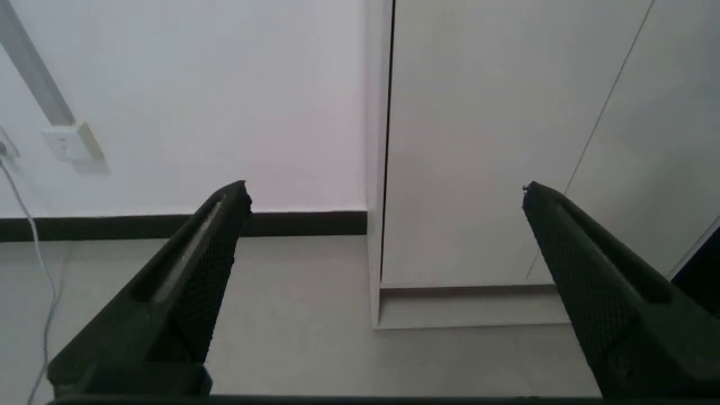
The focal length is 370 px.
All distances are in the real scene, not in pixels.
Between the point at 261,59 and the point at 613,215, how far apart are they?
0.54m

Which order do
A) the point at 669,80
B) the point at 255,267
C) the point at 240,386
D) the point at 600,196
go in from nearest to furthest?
the point at 669,80, the point at 600,196, the point at 240,386, the point at 255,267

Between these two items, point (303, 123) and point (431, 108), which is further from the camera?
point (303, 123)

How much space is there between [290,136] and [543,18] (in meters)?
0.42

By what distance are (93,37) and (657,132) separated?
74.6 cm

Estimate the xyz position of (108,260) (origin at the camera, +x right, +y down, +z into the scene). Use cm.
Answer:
(-49.3, 10.9, 71.8)

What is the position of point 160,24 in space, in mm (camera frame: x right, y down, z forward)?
(-285, -263, 525)

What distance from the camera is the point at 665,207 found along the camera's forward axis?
1.481ft

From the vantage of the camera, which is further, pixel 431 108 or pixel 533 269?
pixel 533 269

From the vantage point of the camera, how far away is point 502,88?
352 mm

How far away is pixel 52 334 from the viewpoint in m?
0.61

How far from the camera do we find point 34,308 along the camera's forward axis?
645mm

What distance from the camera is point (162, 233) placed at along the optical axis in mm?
732

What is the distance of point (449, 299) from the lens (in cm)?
63.5

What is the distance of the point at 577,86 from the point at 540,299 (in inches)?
16.83

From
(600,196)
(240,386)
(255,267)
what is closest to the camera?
(600,196)

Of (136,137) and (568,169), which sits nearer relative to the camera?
(568,169)

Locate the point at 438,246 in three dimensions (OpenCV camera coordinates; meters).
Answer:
(0.109, 0.055, 0.488)

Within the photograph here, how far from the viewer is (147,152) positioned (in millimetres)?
640

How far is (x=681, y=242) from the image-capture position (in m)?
0.50

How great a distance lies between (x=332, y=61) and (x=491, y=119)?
0.946ft

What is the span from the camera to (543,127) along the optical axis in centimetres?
38.1

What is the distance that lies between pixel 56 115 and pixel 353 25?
19.62 inches
